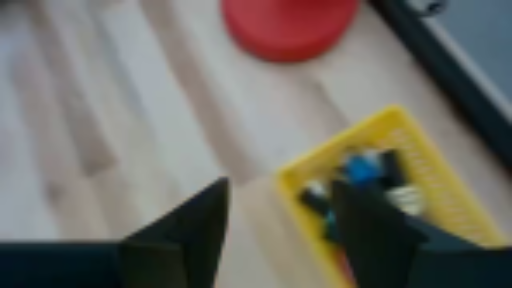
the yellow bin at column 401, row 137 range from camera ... 8 inches
